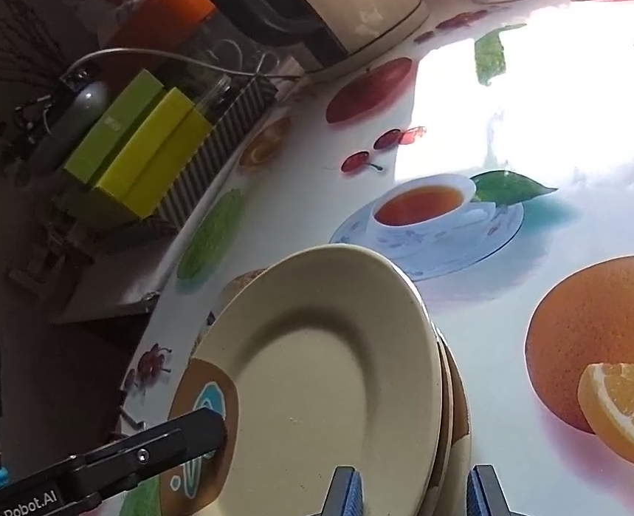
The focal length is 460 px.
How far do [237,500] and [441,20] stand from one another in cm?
41.2

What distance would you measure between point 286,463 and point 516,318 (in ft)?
0.325

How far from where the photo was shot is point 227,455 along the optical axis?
17.9 centimetres

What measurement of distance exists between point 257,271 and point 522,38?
24.1 centimetres

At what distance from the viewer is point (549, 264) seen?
0.501 ft

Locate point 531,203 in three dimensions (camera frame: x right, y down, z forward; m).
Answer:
(0.088, -0.026, 0.176)

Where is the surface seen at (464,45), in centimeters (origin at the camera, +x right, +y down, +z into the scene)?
(10.2, -16.9, 31.2)

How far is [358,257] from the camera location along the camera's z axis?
0.539ft

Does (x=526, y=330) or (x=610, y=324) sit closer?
(x=610, y=324)

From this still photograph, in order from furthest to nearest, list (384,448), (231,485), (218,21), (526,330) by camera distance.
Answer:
(218,21)
(231,485)
(526,330)
(384,448)

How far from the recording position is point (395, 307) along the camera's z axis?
0.459ft

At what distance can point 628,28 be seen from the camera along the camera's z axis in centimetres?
20.9

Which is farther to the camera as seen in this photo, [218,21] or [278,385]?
[218,21]

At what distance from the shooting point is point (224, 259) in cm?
34.5

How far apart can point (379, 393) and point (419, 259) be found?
0.272 feet

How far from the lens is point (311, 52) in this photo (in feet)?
1.363

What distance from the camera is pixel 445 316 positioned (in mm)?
172

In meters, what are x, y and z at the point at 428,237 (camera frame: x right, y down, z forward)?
(0.050, -0.010, 0.205)

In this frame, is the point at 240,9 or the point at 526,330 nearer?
the point at 526,330

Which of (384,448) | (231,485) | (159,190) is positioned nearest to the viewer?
(384,448)

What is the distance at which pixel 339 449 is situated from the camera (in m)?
0.137

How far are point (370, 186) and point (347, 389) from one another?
146 mm

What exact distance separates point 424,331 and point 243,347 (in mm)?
104
